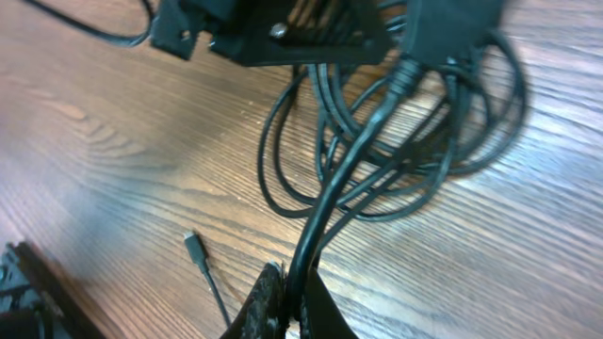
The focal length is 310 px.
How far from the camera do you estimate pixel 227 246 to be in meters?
0.257

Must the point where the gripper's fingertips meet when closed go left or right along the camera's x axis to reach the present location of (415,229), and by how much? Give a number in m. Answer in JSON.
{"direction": "right", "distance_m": 0.072}

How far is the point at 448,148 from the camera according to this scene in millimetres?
173

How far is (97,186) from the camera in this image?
35.7cm

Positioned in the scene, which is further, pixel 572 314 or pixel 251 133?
pixel 251 133

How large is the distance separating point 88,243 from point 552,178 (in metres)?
0.437

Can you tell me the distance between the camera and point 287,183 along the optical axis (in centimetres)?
23.3

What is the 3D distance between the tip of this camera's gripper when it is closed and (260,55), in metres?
0.091

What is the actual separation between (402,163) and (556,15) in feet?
0.369

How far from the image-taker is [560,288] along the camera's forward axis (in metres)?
0.154

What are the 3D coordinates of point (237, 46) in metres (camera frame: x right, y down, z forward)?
(-0.025, -0.049, 0.123)

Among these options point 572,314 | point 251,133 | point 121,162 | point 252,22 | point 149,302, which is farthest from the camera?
point 121,162

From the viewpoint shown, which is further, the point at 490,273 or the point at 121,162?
the point at 121,162

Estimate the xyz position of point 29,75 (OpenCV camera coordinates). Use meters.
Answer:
(-0.421, -0.145, 0.473)

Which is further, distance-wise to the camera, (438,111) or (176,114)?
(176,114)

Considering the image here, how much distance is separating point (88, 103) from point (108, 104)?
0.047 m

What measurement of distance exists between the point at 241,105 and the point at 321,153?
92 mm

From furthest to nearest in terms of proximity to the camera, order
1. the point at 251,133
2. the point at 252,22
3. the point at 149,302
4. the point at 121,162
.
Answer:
the point at 121,162
the point at 149,302
the point at 251,133
the point at 252,22

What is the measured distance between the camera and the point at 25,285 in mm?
362

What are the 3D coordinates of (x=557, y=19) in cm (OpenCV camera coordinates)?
(13.9, -8.0, 16.4)

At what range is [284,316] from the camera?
65mm

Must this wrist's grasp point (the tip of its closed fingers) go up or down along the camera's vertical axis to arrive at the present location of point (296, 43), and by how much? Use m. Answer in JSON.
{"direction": "up", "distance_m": 0.089}

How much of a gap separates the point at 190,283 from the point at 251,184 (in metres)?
0.110

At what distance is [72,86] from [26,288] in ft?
0.848

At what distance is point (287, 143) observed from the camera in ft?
0.779

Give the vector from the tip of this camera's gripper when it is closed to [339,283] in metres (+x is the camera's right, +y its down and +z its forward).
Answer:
(0.028, 0.044, 0.113)

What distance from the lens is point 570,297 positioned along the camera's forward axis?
0.498 ft
